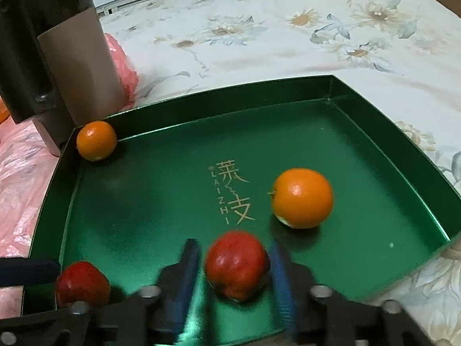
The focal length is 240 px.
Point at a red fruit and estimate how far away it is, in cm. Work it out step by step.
Position in the image: (236, 263)
Edge pixels: (207, 252), (263, 275)
Apparent size = sqrt((263 - 207)**2 + (275 - 252)**2) = 61 px
Real size ~ 2.9 cm
Distance = focal length * real size / apparent size = 240 * 2.9 / 61 = 11.4 cm
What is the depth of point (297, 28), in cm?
43.5
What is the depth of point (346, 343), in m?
0.052
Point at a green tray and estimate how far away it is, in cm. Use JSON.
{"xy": [124, 213], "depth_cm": 17.1}
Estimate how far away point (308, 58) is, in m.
0.323
